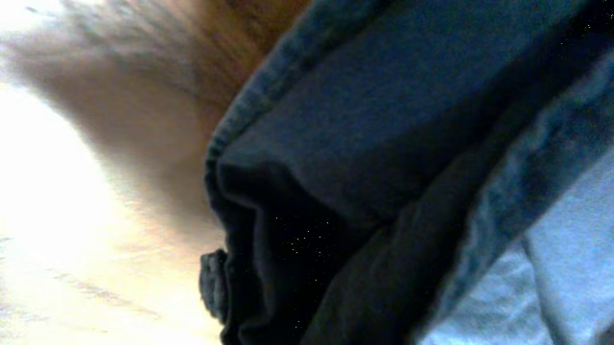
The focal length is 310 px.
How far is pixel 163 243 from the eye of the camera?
0.222 feet

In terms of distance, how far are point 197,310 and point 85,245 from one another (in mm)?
43

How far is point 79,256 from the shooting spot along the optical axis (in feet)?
0.215

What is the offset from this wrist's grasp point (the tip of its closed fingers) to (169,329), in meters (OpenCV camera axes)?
(-0.045, 0.018, 0.006)

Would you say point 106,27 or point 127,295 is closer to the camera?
point 106,27

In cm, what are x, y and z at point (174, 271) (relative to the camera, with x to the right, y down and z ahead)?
(-3.4, 2.4, 7.7)

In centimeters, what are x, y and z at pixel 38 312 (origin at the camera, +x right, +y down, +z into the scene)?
(-6.7, 3.5, 7.7)

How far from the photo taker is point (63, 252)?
6.4 centimetres

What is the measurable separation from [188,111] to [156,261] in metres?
0.041

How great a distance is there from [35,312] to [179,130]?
0.222 ft

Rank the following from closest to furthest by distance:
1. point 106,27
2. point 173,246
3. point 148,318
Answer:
point 106,27
point 173,246
point 148,318

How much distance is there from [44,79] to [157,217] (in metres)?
0.030

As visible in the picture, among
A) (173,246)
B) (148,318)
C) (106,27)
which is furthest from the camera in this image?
(148,318)

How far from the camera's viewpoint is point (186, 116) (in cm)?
4.9

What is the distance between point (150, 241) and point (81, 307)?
3.4cm

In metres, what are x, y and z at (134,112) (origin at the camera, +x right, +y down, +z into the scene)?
(-0.026, -0.009, 0.047)

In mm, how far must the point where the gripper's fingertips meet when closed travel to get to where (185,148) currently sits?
61

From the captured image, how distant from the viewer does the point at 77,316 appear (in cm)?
8.2

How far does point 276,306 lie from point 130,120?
47mm

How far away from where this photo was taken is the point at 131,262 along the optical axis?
7.0 cm

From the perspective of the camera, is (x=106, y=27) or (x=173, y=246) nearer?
(x=106, y=27)

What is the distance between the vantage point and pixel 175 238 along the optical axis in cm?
6.7

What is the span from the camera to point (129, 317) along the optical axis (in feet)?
0.293

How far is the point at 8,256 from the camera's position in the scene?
6.1cm

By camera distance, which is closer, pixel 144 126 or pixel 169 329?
pixel 144 126
